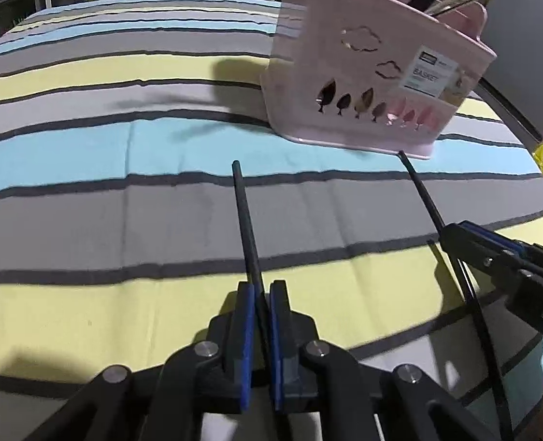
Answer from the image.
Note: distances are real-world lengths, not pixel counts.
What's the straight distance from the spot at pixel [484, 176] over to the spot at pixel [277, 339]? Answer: Around 26.7 cm.
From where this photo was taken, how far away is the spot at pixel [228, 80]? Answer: Around 21.7 cm.
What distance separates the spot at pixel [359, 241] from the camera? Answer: Around 15.8 cm.
